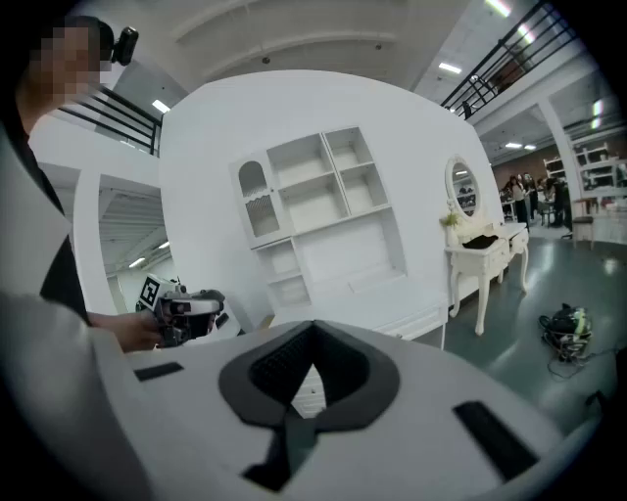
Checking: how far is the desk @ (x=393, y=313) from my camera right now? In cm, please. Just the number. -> 63.6
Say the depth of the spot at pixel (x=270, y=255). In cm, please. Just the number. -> 120.7
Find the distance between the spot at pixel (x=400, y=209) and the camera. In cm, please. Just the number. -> 112.0
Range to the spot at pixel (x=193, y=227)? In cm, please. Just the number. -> 119.1
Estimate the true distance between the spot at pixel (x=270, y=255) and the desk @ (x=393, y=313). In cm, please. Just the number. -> 97.2
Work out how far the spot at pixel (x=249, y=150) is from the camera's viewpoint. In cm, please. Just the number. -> 108.9
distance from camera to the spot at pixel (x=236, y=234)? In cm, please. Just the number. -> 118.1
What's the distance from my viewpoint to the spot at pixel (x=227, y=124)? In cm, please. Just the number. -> 106.0
